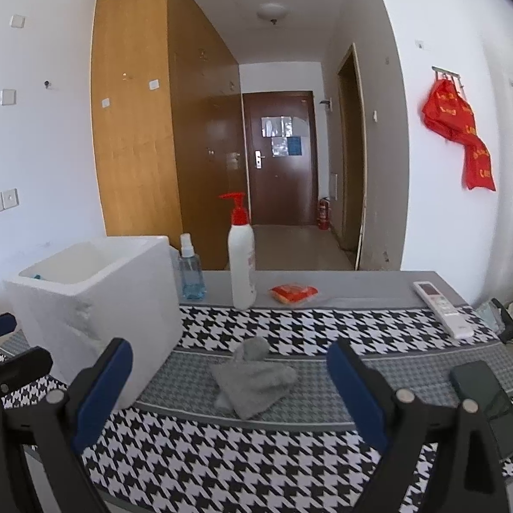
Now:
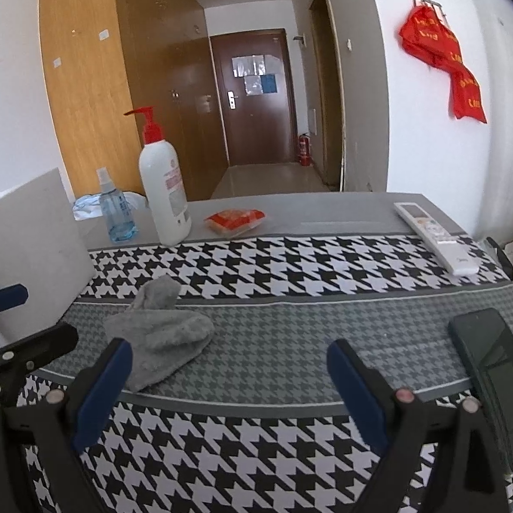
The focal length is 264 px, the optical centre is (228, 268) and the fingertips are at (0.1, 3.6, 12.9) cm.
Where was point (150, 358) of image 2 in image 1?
[255, 395]
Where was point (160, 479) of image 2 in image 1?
[272, 476]
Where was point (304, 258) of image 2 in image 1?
[349, 327]
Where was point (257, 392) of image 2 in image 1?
[331, 416]
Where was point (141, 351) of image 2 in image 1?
[248, 391]
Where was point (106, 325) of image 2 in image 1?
[215, 372]
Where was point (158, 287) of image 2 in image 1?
[256, 345]
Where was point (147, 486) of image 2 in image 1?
[263, 482]
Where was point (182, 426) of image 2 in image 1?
[283, 439]
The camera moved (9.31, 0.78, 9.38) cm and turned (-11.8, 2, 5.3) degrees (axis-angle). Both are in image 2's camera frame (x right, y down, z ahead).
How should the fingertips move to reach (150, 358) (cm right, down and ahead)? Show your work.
In image 1: (255, 395)
Lens distortion: too large to triangulate
Depth by eye ~ 19.8 cm
Right of the camera ~ -6.3 cm
Down from the camera ~ 7.3 cm
From the fingertips = (right, down, depth) - fingertips = (-6.3, 7.3, 19.8) - (0.1, 3.6, 12.9) = (-6.4, 3.7, 6.9) cm
Between the fingers? no
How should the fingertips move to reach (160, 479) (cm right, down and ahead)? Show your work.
In image 1: (272, 476)
Lens distortion: too large to triangulate
Depth by eye ~ 12.5 cm
Right of the camera ~ -4.4 cm
Down from the camera ~ 13.6 cm
From the fingertips = (right, down, depth) - fingertips = (-4.4, 13.6, 12.5) - (0.1, 3.6, 12.9) = (-4.5, 10.0, -0.4) cm
Between the fingers? no
